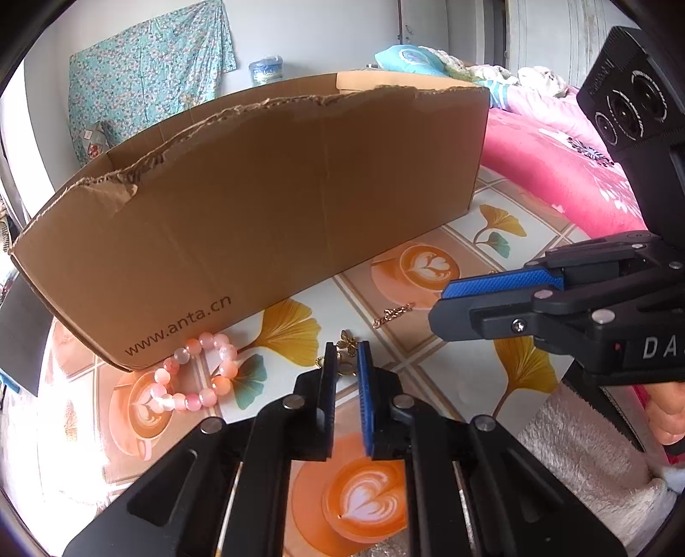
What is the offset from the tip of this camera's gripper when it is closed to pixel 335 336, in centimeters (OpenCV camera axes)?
(-0.4, -0.8, 1.1)

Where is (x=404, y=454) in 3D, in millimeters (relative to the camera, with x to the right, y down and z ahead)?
(18, 49, 65)

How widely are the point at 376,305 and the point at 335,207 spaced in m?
0.061

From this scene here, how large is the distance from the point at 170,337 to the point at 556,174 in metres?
0.449

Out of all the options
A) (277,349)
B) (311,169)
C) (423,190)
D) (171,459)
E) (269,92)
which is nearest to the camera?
(171,459)

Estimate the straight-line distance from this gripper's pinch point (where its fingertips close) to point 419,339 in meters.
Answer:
0.042

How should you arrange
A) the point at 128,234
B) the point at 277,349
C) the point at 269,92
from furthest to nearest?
the point at 269,92, the point at 277,349, the point at 128,234

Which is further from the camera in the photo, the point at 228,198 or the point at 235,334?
the point at 235,334

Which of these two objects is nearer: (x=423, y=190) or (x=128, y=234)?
(x=128, y=234)

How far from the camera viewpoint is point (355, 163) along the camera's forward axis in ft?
0.400

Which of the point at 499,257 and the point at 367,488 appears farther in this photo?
the point at 499,257

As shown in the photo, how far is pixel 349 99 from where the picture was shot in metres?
0.095

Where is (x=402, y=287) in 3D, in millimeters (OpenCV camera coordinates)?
(37, 0, 161)

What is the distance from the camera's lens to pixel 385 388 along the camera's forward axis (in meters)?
0.088

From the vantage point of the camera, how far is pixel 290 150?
0.100 metres

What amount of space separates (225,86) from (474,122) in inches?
83.73

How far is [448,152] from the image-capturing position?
0.488 ft

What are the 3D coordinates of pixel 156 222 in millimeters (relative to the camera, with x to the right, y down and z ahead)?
(-77, -27, 86)

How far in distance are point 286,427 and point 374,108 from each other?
0.443ft

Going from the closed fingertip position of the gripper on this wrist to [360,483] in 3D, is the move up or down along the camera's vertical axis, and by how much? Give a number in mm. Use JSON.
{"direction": "down", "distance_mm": 48}

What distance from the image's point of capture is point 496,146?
0.306 meters

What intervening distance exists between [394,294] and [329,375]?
3.09 inches

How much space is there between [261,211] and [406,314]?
0.096 m

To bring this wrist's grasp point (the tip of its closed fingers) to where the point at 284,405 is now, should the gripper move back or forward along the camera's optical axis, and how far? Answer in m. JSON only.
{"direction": "back", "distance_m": 0.054}

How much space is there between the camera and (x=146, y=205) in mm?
79

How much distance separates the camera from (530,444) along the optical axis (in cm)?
9.3

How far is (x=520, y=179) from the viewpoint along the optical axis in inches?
11.36
